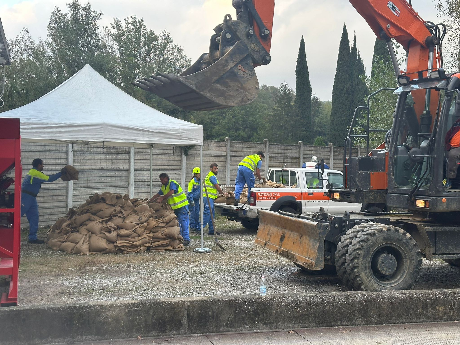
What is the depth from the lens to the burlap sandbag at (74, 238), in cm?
916.4
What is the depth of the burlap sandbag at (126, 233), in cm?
925.8
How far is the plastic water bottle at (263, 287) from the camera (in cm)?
528.1
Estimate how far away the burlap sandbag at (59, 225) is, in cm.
985.9
